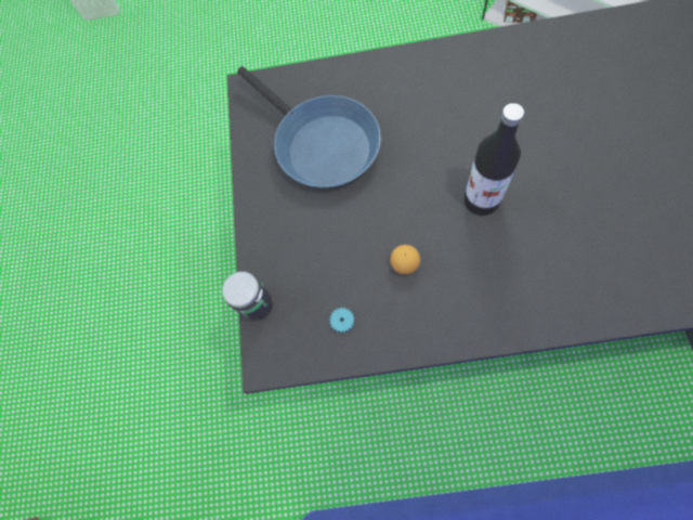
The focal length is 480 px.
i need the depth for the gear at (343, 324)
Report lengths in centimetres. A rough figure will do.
around 96 centimeters
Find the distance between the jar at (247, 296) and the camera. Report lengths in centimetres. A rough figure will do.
around 89 centimeters
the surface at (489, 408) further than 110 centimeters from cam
yes
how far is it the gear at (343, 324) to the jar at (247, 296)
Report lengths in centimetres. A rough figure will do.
around 20 centimeters
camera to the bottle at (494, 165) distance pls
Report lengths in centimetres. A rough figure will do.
around 84 centimeters
